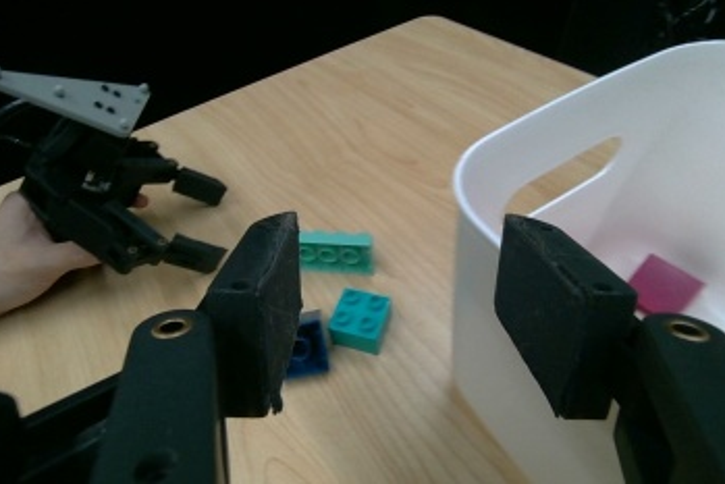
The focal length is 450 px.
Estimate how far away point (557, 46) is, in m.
1.26
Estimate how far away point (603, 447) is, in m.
0.13
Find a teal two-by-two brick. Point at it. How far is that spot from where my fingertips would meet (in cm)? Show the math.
Where the fingertips would meet: pixel (398, 260), depth ≈ 11.2 cm
Teal two-by-two brick: pixel (362, 312), depth ≈ 28.0 cm
Forward = object depth − fingertip depth = 28.0 − 11.2 = 16.8 cm
Right of the fingertips ≈ -0.9 cm
Down from the fingertips ≈ 4.2 cm
Total distance = √(forward² + right² + down²) = √(16.8² + (-0.9)² + 4.2²) = 17.3 cm
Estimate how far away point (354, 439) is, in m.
0.25
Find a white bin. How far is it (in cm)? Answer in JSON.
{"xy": [692, 198], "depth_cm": 25.3}
